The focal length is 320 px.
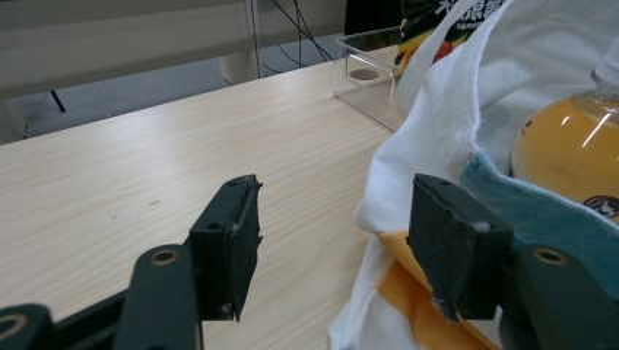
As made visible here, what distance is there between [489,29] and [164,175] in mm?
291

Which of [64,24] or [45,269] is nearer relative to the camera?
[45,269]

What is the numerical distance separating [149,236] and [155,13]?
4.373ft

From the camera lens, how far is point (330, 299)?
0.692 ft

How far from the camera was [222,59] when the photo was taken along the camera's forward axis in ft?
6.412

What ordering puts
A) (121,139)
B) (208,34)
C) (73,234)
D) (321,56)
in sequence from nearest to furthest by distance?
1. (73,234)
2. (121,139)
3. (208,34)
4. (321,56)

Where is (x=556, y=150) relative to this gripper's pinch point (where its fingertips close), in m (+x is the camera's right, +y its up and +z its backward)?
(0.089, 0.017, -0.012)

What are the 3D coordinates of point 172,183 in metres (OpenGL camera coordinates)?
(-0.132, -0.007, -0.305)

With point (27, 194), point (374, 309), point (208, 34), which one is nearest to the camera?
point (374, 309)

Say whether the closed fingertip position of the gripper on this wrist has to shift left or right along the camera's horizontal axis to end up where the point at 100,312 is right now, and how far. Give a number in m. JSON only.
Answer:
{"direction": "left", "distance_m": 0.050}

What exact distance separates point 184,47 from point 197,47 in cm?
5.9

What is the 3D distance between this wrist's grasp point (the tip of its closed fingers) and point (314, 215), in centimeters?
15.9

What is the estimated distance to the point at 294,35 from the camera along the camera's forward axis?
5.462 feet

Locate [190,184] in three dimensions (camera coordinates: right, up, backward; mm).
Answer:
(-114, -8, -303)

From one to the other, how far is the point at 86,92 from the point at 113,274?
2169 mm

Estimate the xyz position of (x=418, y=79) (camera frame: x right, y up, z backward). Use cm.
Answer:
(7.4, 6.6, -21.7)

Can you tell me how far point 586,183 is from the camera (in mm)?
116

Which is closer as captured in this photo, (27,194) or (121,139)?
(27,194)

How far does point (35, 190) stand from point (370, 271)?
1.036ft

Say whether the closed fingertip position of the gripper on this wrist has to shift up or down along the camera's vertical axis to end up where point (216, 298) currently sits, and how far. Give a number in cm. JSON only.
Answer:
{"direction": "down", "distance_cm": 2.1}

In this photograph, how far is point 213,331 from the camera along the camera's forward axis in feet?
0.639

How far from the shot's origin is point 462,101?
0.119 m

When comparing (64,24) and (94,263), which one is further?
(64,24)

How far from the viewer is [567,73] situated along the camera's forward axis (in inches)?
10.18

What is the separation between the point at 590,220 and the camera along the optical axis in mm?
85

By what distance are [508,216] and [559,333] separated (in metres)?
0.059

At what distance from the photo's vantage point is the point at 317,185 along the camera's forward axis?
0.983 feet
